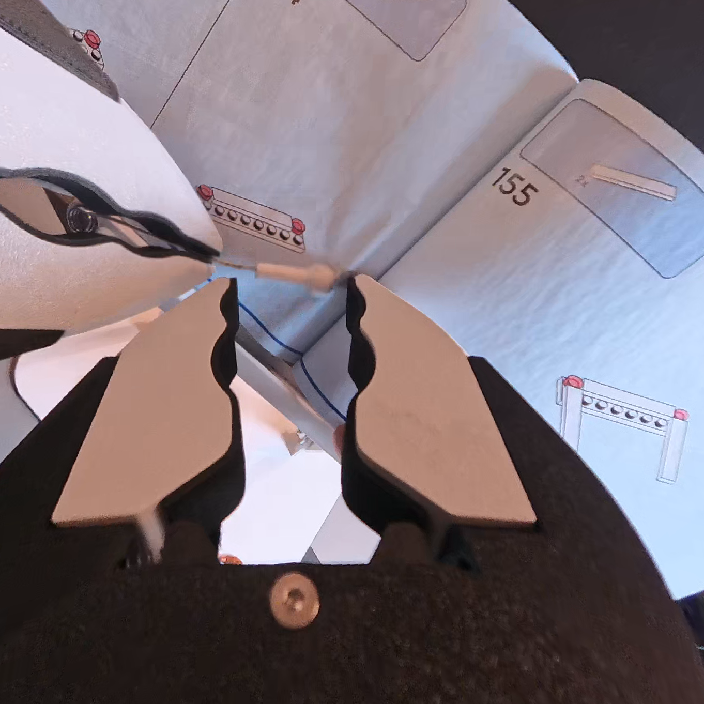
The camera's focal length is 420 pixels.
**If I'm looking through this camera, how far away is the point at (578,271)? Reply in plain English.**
Depth: 11.9 centimeters.

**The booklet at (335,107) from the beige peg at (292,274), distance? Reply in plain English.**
They're about 5.6 centimeters apart.

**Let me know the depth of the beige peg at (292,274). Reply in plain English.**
13.9 centimeters, roughly.

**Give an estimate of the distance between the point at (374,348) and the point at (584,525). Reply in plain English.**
Approximately 4.8 centimeters.

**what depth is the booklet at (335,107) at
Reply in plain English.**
Close to 12.7 centimeters.

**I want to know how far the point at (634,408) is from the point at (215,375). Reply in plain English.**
Close to 11.2 centimeters.

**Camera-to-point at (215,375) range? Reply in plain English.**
8.8 centimeters or so.

